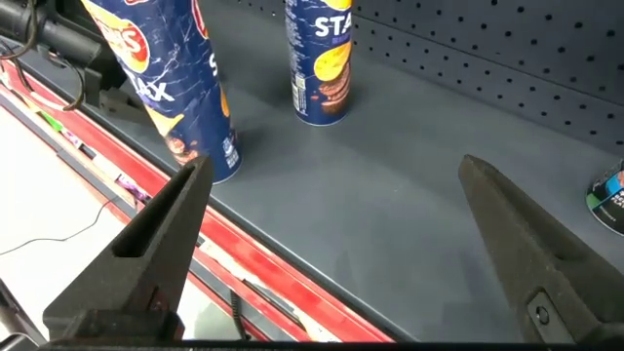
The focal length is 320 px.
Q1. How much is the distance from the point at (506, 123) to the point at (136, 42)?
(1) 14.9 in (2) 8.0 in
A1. 1

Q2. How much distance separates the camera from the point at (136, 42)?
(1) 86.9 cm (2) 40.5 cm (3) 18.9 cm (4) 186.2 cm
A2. 3

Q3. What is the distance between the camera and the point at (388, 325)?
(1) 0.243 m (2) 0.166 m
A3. 1

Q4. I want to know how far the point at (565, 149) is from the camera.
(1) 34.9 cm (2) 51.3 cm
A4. 1

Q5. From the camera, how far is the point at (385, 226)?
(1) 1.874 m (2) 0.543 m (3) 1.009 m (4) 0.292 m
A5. 4

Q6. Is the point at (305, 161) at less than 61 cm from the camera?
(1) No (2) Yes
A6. 2

